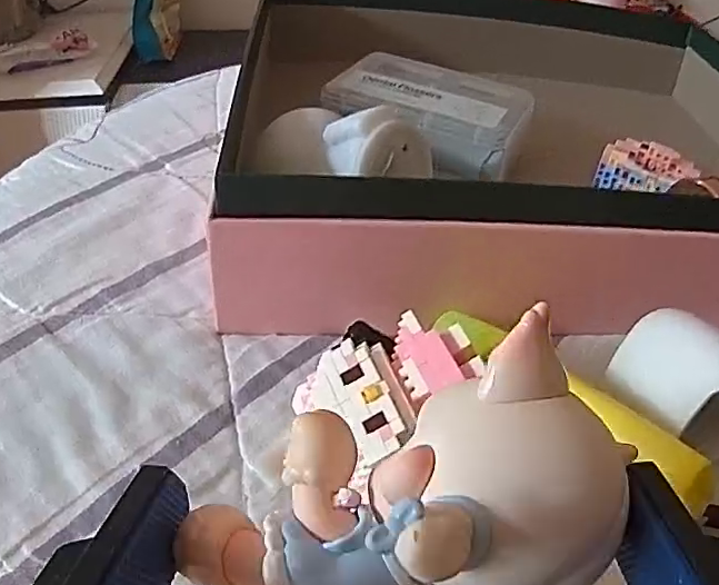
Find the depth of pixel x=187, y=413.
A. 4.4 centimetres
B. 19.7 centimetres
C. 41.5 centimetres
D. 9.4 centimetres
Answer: B.
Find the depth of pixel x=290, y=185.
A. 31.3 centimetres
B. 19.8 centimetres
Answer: B.
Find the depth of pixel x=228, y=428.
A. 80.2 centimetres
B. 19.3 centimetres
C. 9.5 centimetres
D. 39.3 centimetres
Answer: B.
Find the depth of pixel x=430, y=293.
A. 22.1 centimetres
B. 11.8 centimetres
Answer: A.
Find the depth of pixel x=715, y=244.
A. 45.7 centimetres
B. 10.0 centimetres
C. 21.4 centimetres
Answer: C.
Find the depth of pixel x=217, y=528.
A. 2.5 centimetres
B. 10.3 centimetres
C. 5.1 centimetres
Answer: B.
